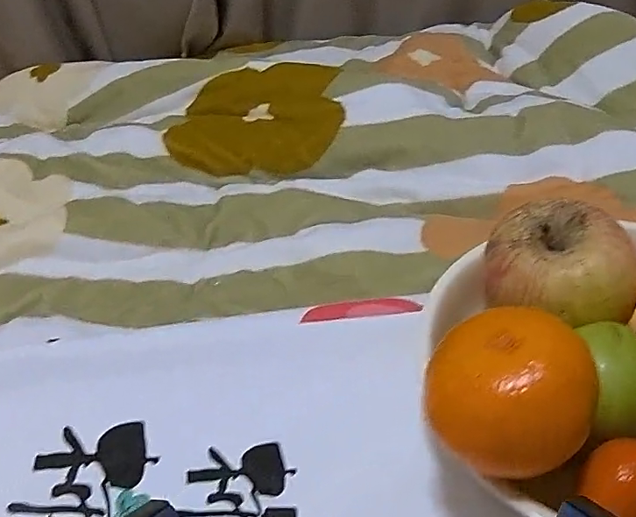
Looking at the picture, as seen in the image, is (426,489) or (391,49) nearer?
(426,489)

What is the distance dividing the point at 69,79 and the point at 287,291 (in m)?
0.727

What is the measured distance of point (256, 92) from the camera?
3.074ft

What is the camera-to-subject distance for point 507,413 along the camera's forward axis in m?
0.188

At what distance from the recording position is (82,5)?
1.130m

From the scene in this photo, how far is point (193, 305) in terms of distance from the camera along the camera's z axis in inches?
26.02

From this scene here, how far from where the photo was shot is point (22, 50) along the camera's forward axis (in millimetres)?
1188

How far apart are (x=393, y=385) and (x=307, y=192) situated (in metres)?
0.496

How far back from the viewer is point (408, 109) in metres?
0.816

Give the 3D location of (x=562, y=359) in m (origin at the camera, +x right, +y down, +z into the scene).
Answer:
(0.077, 0.031, 0.194)

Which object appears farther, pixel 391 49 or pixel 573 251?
pixel 391 49

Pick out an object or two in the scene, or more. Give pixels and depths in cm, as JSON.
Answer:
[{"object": "printed cloth", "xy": [287, 416], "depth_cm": 28.6}, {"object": "large orange", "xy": [511, 390], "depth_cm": 18.9}]

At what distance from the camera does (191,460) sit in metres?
0.270

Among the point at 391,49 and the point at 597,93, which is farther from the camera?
the point at 391,49

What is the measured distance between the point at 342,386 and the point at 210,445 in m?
0.067

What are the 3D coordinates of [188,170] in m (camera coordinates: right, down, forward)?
(-0.172, -0.119, 0.856)

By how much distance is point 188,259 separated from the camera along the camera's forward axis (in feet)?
2.359
